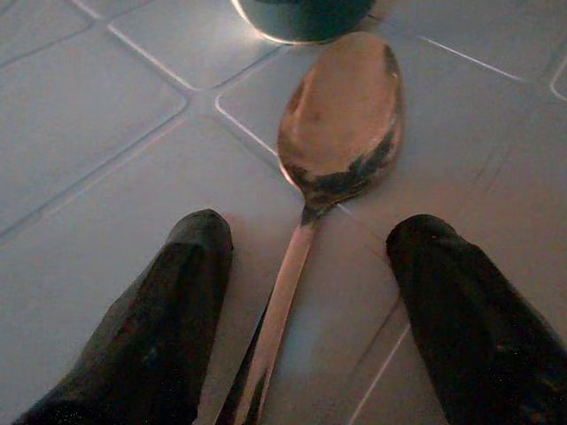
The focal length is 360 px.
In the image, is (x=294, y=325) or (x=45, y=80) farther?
(x=45, y=80)

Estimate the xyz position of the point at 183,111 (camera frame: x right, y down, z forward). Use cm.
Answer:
(-3.9, -3.8, 13.8)

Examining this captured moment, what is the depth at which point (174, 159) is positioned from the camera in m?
0.125

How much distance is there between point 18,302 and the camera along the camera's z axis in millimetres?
97

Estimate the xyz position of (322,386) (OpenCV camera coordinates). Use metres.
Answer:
(0.009, 0.042, 0.084)

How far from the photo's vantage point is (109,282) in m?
0.100

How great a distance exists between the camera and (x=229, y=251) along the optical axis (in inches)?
3.72

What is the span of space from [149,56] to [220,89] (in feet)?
0.134

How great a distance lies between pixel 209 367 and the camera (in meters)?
0.084

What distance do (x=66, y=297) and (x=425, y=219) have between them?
9.9 centimetres

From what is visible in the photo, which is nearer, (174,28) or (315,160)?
(315,160)

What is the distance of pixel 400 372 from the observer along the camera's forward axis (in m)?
0.087

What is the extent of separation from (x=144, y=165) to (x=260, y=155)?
4.0 centimetres

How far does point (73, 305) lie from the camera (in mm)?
97

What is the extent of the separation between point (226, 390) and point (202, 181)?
6.5 cm

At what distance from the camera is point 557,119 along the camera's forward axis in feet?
0.433

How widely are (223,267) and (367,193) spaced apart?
2.10 inches

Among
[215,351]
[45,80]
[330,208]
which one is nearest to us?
[215,351]

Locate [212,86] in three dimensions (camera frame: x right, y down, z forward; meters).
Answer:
(-0.029, -0.050, 0.145)

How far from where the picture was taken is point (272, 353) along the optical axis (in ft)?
0.282

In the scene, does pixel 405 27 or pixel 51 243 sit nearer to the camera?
pixel 51 243

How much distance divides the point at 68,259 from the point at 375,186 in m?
0.096

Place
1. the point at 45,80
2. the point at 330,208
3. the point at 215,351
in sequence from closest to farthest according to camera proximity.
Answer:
the point at 215,351 < the point at 330,208 < the point at 45,80
